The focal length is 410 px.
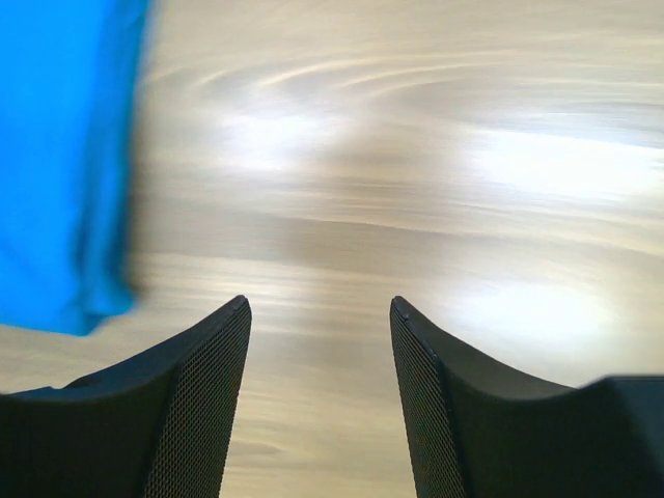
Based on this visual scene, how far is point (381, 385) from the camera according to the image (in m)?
0.24

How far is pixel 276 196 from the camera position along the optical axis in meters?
0.22

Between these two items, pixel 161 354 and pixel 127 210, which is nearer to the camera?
pixel 161 354

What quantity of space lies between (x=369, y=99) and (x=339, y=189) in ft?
0.16

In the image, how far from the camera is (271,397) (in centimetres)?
24.8

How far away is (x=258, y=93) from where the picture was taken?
0.21 meters

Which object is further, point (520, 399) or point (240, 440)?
point (240, 440)

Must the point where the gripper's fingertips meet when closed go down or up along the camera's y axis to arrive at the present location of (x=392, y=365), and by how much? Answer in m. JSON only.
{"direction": "down", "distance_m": 0.048}

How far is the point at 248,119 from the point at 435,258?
126mm

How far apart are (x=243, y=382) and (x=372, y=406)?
0.264ft

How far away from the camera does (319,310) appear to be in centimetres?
23.5

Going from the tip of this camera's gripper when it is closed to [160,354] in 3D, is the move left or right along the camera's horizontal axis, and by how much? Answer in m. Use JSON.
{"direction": "left", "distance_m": 0.033}

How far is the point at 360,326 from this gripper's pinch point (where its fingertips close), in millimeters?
93

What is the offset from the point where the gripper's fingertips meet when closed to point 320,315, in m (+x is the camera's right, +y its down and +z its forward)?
(-0.002, 0.017, 0.087)

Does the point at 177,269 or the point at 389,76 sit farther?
the point at 177,269

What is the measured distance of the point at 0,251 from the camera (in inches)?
8.03

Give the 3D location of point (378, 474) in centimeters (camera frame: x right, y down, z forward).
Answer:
(2.8, 14.1, 25.8)

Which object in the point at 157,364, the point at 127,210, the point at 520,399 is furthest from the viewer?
the point at 127,210

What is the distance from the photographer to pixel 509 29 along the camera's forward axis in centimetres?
20.2

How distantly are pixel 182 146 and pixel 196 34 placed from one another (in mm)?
57

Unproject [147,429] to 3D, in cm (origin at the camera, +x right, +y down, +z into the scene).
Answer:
(-3.2, 3.0, 6.9)

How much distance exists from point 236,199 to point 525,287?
0.17 m

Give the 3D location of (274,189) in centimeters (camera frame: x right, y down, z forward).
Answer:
(-3.3, -3.5, 22.1)

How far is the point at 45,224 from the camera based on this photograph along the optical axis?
200 mm

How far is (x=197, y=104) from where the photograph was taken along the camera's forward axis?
21.3cm

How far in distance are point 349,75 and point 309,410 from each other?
0.19 meters

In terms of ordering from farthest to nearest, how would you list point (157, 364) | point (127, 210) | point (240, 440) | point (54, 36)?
point (240, 440) > point (127, 210) > point (54, 36) > point (157, 364)
